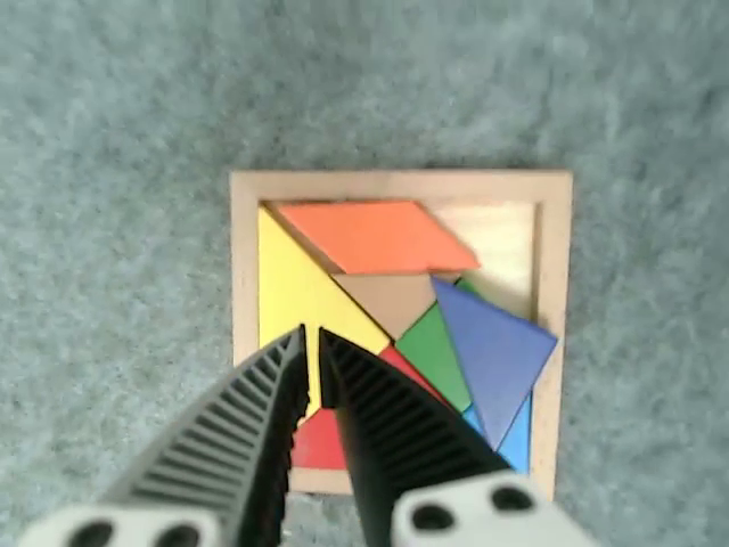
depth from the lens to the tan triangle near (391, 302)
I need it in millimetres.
184 millimetres.
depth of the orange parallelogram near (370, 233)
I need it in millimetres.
182 millimetres.
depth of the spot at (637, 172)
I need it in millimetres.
182 millimetres.
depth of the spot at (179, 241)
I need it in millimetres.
199 millimetres.
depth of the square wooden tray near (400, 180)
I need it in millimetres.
182 millimetres.
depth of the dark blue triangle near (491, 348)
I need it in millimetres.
178 millimetres.
